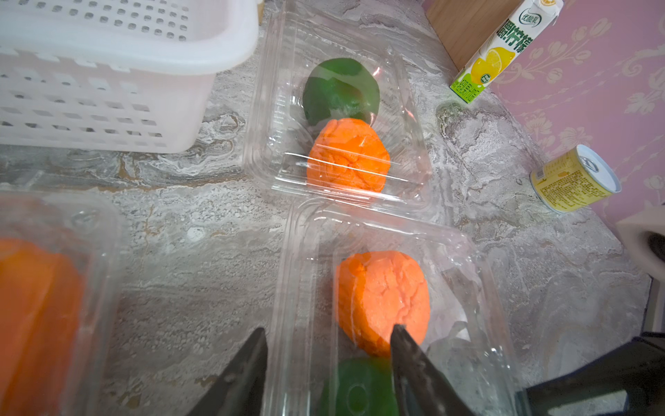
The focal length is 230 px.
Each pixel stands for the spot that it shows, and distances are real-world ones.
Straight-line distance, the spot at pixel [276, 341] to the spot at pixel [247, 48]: 0.15 metres.
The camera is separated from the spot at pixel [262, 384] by 0.09 metres.
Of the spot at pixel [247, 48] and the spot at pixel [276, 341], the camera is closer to the spot at pixel [247, 48].
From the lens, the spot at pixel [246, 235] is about 0.17 metres away.
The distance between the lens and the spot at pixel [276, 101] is 0.24 metres.
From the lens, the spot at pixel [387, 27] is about 0.42 metres away.
